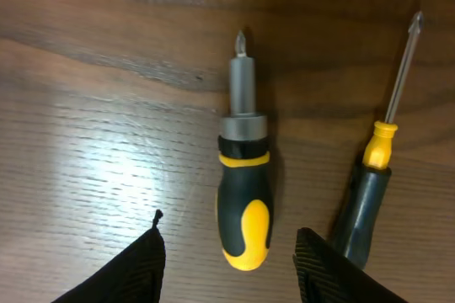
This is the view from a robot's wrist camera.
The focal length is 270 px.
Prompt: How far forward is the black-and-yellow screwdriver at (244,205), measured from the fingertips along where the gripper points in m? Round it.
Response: 0.04 m

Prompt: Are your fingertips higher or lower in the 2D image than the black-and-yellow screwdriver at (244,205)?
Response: lower

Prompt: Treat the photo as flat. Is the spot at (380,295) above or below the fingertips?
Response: below

